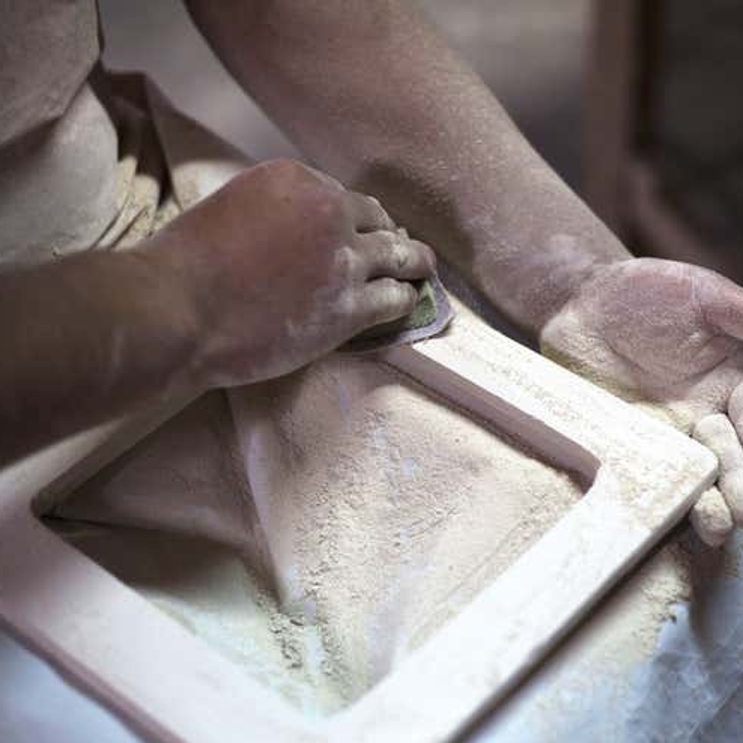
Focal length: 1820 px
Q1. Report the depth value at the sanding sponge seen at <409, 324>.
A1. 1029 mm.

